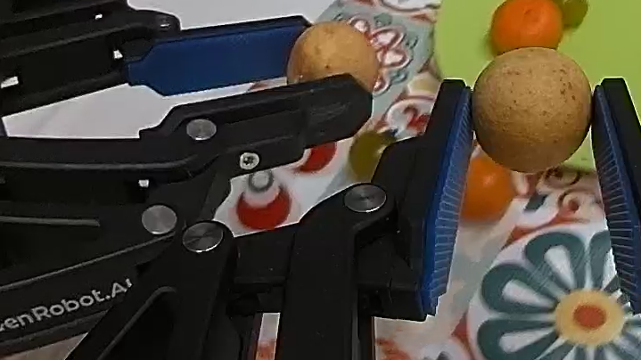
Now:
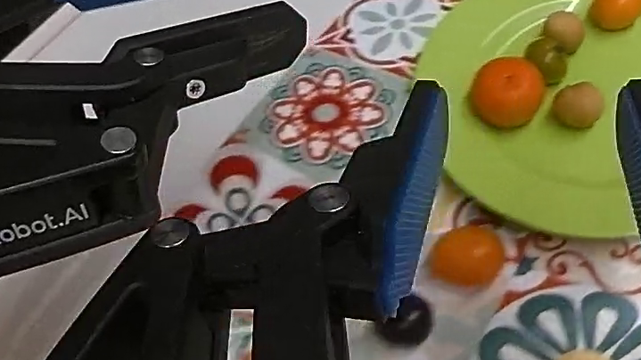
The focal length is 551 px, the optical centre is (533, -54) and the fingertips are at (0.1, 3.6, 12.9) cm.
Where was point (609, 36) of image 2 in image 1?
out of view
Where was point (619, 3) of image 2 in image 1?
out of view
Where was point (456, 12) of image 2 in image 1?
out of view
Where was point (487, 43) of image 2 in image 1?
out of view
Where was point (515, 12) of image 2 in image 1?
out of view
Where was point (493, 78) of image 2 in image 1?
[512, 13]
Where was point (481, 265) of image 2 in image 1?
[491, 196]
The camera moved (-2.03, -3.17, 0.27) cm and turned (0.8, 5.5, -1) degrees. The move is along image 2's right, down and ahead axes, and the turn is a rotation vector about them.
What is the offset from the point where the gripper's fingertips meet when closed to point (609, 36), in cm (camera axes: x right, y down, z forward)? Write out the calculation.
In image 1: out of view, so can't triangulate
Depth: about 36.7 cm
Right of the camera = (x - centre x) * depth / focal length = (609 - 533) * 36.7 / 551 = 5.1 cm
Down from the camera = (y - centre y) * depth / focal length = (36 - (-54)) * 36.7 / 551 = 6.0 cm
Offset = (right, down, depth) - fingertips = (5.1, 6.0, 36.7) - (0.1, 3.6, 12.9) = (5.0, 2.4, 23.8) cm
Between the fingers? no
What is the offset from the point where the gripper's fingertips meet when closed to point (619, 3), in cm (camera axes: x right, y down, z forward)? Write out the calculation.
In image 1: out of view, so can't triangulate
Depth: about 36.1 cm
Right of the camera = (x - centre x) * depth / focal length = (619 - 533) * 36.1 / 551 = 5.6 cm
Down from the camera = (y - centre y) * depth / focal length = (3 - (-54)) * 36.1 / 551 = 3.7 cm
Offset = (right, down, depth) - fingertips = (5.6, 3.7, 36.1) - (0.1, 3.6, 12.9) = (5.5, 0.1, 23.2) cm
Between the fingers? no
